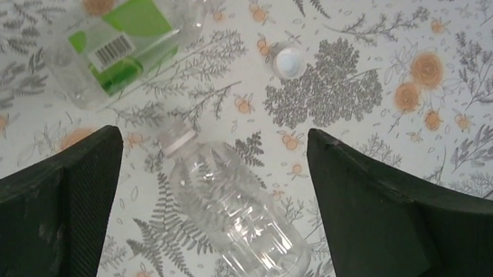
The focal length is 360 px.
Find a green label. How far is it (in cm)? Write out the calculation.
Location: (136, 23)
Endpoints: (88, 67), (163, 16)
Size in the image = sqrt((163 - 88)**2 + (67 - 16)**2) = 91 px
Physical size ~ 7.1 cm
Depth = focal length * physical size / size in the image = 360 * 7.1 / 91 = 28.1 cm
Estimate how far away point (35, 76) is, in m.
0.32
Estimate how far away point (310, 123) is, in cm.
35.6
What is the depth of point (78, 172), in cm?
10.4
